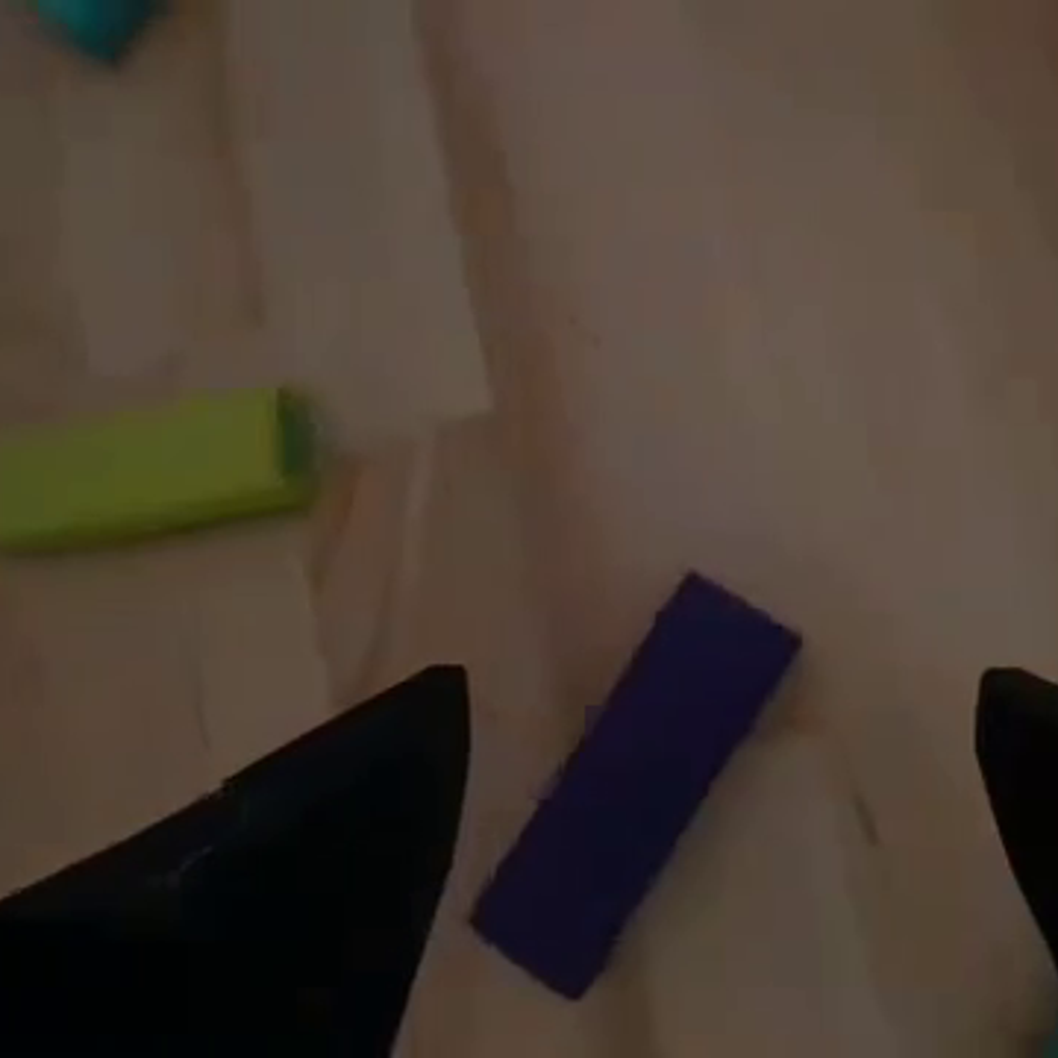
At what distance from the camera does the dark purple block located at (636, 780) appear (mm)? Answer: approximately 169mm
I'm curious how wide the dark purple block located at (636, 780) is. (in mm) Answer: approximately 24mm
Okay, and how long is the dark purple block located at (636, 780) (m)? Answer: approximately 0.07m
